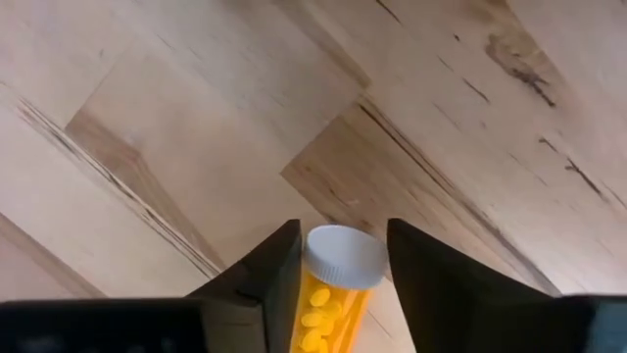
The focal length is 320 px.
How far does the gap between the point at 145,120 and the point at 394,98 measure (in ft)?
0.273

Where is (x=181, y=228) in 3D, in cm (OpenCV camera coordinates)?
(-5.1, 1.9, 11.7)

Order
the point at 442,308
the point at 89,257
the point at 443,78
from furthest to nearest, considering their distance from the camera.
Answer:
the point at 89,257 > the point at 443,78 > the point at 442,308

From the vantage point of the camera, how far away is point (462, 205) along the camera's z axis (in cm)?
11.0

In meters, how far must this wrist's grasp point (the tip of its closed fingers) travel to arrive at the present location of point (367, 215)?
0.009

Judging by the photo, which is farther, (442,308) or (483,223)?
(483,223)

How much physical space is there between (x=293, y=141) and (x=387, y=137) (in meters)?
0.031

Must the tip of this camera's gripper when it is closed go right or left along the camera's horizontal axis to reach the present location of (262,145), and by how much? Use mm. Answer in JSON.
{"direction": "left", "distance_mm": 30}

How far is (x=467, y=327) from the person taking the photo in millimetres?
59

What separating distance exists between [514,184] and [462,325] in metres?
0.065

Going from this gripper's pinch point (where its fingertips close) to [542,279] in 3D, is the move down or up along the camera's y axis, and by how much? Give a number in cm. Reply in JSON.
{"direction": "down", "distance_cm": 2.0}

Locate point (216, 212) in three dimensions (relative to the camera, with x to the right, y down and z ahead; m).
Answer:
(-0.037, 0.013, 0.114)

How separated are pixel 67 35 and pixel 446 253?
0.131 meters

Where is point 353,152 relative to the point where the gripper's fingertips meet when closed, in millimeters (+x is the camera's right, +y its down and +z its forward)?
(1, -26, -2)

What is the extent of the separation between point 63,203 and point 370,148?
0.114 meters

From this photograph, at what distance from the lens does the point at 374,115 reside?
4.06 inches

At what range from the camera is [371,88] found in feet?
0.331

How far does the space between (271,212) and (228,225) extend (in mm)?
17

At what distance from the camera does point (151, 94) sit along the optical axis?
4.12 inches

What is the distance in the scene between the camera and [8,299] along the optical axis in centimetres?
12.9

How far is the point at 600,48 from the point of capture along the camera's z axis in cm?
9.4

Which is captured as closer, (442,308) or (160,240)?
(442,308)

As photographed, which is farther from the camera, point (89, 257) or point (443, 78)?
point (89, 257)

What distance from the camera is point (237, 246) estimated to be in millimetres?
117

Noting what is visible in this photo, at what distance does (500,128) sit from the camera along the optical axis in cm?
10.2

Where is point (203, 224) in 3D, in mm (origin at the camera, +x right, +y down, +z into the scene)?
(-42, 17, 116)

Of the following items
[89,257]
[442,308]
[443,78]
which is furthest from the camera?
[89,257]
